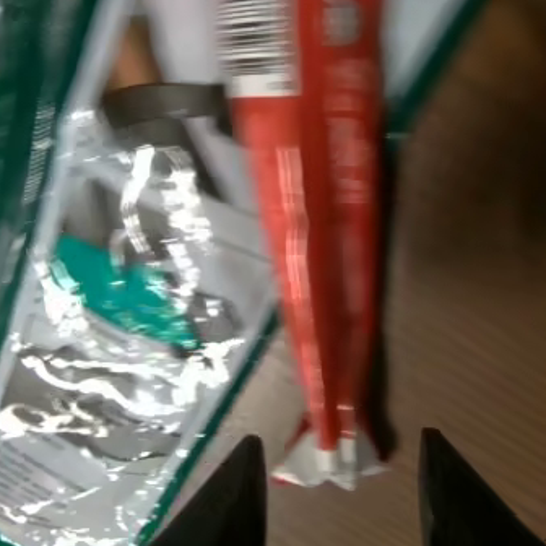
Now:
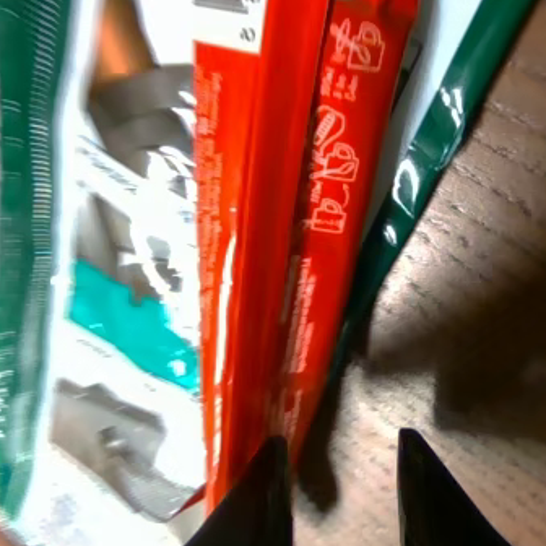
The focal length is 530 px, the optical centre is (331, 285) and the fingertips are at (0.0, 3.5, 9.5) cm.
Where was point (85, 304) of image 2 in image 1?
[67, 276]
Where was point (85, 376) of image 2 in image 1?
[52, 340]
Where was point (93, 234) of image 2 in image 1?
[86, 214]
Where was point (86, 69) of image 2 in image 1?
[101, 78]
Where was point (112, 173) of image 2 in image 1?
[117, 163]
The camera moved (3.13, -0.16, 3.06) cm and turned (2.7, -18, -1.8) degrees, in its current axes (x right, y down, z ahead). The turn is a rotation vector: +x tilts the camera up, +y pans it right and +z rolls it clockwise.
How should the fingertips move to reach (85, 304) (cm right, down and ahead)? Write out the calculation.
Match in image 1: (67, 276)
Lens distortion: small
With the camera's turn undone = (67, 276) rotated by (-2.7, 18, 1.8) degrees = (252, 296)
Parallax in x = 252 - 85 = 167 px
Pixels from centre = 252 - 331 = -79 px
Depth = (focal length * move right - pixels from centre * move ahead) / parallax = (530 * 3.13 - (-79) * 3.06) / 167 = (1658.9 - (-241.74)) / 167 = 1900.64 / 167 = 11.4 cm
Right of the camera = (x - centre x) * depth / focal length = (85 - 331) * 11.4 / 530 = -5.3 cm
Down from the camera = (y - centre y) * depth / focal length = (304 - 285) * 11.4 / 530 = 0.4 cm
Offset = (right, down, depth) - fingertips = (-5.3, 0.4, 11.4) - (0.0, 3.5, 9.5) = (-5.3, -3.1, 1.9) cm
If I closed now, would that point be between the fingertips? no
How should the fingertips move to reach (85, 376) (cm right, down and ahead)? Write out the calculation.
Match in image 1: (52, 340)
Lens distortion: small
With the camera's turn undone = (52, 340) rotated by (-2.7, 18, 1.8) degrees = (237, 353)
Parallax in x = 237 - 85 = 152 px
Pixels from centre = 237 - 331 = -94 px
Depth = (focal length * move right - pixels from centre * move ahead) / parallax = (530 * 3.13 - (-94) * 3.06) / 152 = (1658.9 - (-287.64)) / 152 = 1946.54 / 152 = 12.8 cm
Right of the camera = (x - centre x) * depth / focal length = (85 - 331) * 12.8 / 530 = -5.9 cm
Down from the camera = (y - centre y) * depth / focal length = (376 - 285) * 12.8 / 530 = 2.2 cm
Offset = (right, down, depth) - fingertips = (-5.9, 2.2, 12.8) - (0.0, 3.5, 9.5) = (-5.9, -1.3, 3.3) cm
If I closed now, would that point be between the fingertips? no
